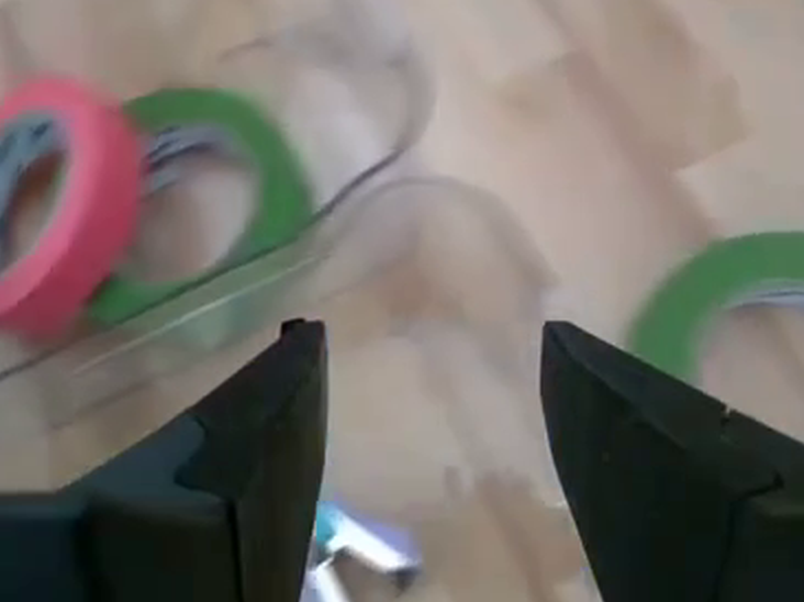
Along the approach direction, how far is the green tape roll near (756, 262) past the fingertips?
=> About 0.156 m.
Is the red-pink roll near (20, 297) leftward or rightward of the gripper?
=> The red-pink roll near (20, 297)? left.
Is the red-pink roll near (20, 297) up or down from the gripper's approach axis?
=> To aim directly at the red-pink roll near (20, 297), the end effector must shift, in its own frame, down.
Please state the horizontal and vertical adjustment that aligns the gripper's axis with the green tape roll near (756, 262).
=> Aligning the claw with the green tape roll near (756, 262) in the gripper's frame takes 0.136 m to the right and 0.047 m down.
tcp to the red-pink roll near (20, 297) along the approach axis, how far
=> 0.158 m in the pointing direction.
